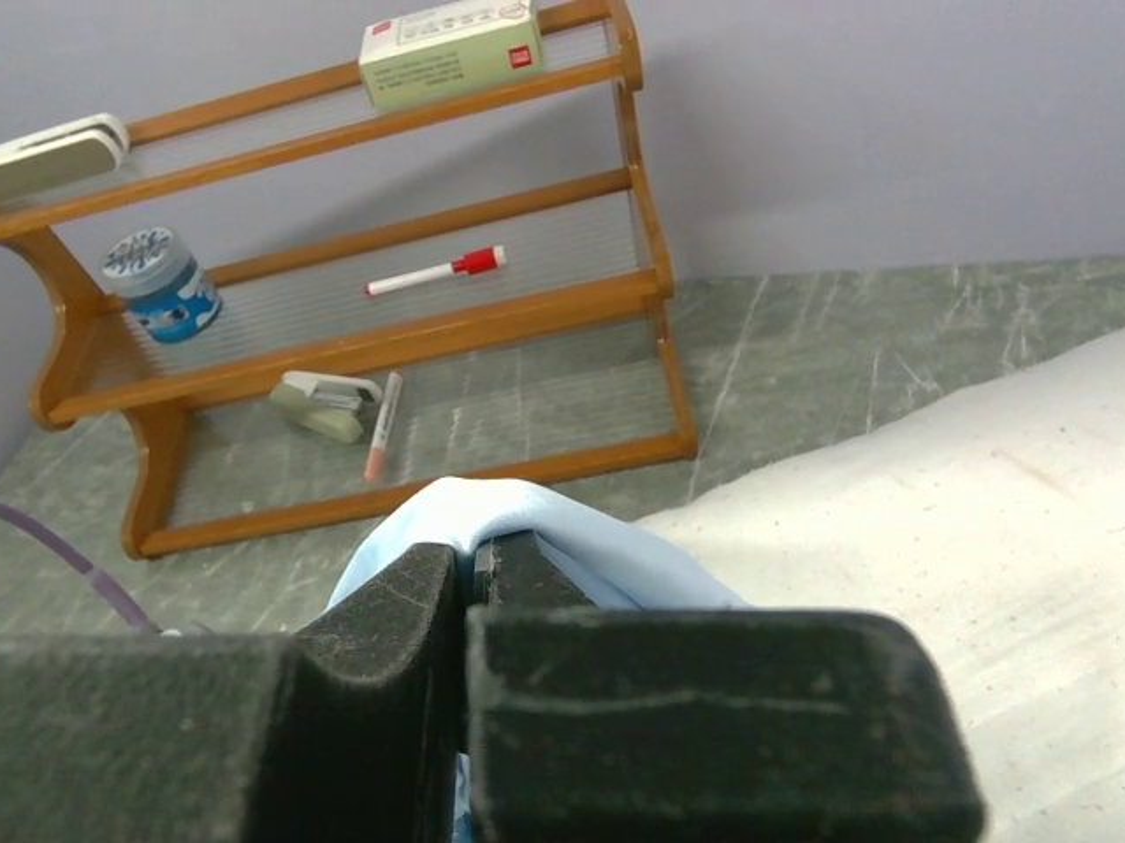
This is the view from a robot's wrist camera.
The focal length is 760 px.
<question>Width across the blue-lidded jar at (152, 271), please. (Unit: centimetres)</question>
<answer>Best guess: 8.6 centimetres.</answer>
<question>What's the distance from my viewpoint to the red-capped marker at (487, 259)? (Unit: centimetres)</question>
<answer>Depth: 57.0 centimetres.</answer>
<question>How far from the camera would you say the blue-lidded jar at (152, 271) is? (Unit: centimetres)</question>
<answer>Its depth is about 56.6 centimetres.</answer>
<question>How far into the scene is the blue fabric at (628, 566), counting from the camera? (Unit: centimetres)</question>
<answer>It's 13.6 centimetres away.</answer>
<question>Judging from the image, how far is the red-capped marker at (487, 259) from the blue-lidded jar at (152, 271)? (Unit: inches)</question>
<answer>Looks like 9.9 inches.</answer>
